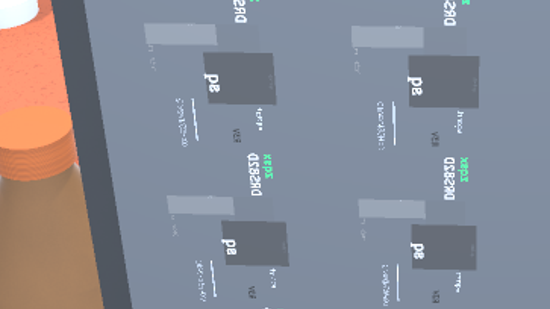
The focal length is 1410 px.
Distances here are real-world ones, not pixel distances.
straight-line distance the spot at pixel [141, 255] to the spot at pixel [417, 185]: 3.4 in
closest to lens, the spot at pixel [523, 262] or the spot at pixel [84, 267]: the spot at pixel [523, 262]
the spot at pixel [358, 240] observed depth: 16.2 in
the spot at pixel [141, 255] z-depth: 16.7 in
camera-to-spot at pixel [528, 240] distance: 15.8 in
the spot at pixel [417, 185] distance from lens: 15.6 in
the spot at pixel [308, 18] observed depth: 14.7 in
